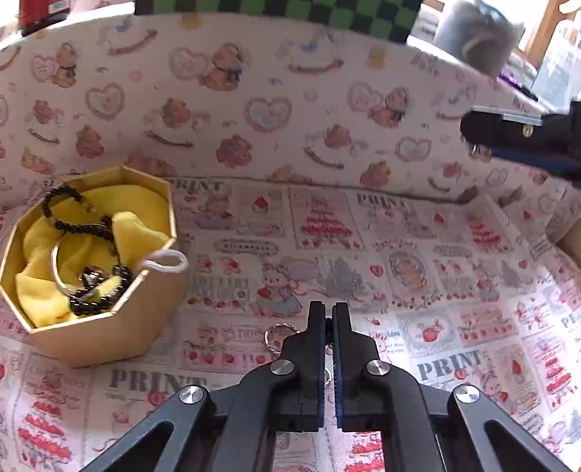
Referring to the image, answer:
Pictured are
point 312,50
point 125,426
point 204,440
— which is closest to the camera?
point 204,440

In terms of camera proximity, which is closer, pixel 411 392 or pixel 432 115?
pixel 411 392

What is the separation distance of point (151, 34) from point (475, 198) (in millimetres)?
349

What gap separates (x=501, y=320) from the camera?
18.1 centimetres

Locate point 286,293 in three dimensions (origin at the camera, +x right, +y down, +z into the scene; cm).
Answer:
(-0.3, 3.5, 17.7)

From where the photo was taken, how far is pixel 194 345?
142 mm

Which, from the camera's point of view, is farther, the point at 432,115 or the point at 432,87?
the point at 432,115

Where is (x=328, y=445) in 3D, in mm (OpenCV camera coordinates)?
(16, 104, 116)

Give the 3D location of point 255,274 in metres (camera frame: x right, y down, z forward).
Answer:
(-0.022, 0.024, 0.182)

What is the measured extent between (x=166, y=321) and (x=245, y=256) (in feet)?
0.225

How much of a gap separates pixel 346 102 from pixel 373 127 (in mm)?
35

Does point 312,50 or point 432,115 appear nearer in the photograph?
point 312,50

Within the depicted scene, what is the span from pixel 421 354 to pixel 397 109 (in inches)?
7.32

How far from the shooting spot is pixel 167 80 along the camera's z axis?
17.4 centimetres

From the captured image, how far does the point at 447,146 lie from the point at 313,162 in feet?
0.434

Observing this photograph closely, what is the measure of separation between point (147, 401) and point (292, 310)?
99 mm

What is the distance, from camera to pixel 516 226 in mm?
281

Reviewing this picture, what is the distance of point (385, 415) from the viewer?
6.3 cm

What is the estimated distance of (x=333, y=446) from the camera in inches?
4.56

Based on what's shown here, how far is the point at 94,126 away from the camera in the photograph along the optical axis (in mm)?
187

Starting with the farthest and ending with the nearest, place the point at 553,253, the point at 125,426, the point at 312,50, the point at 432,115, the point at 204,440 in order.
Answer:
the point at 553,253 > the point at 432,115 > the point at 312,50 > the point at 125,426 > the point at 204,440

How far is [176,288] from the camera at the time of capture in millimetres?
145

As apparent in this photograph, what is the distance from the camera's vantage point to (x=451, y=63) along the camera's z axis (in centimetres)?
17.9
